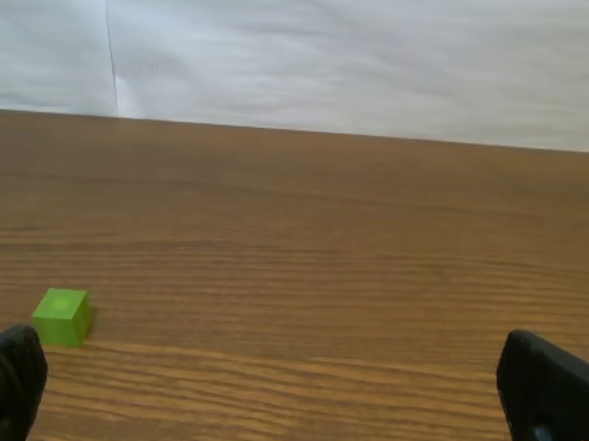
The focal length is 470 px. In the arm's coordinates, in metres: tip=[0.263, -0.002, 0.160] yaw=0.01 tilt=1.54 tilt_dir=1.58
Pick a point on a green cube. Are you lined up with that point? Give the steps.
Green cube: at (61, 312)
Where the gripper would land, going straight down: below the image
Offset right in the image ≈ -0.132 m
Offset up in the image ≈ 0.156 m
Image right, in the arm's axes = (cos(yaw), sin(yaw)) = (cos(0.01), sin(0.01)) = (1.000, 0.010)
Image up, in the arm's axes = (-sin(yaw), cos(yaw)) = (-0.010, 1.000)
Move = offset right × image right + offset up × image up = -0.132 × (1.000, 0.010) + 0.156 × (-0.010, 1.000) = (-0.134, 0.155) m
New position = tip + move = (0.263, -0.002) + (-0.134, 0.155) = (0.129, 0.153) m
Distance to move = √((-0.134)² + 0.155²) = 0.205 m
Lined up (within 0.02 m)? 0.205 ≥ 0.02, so no
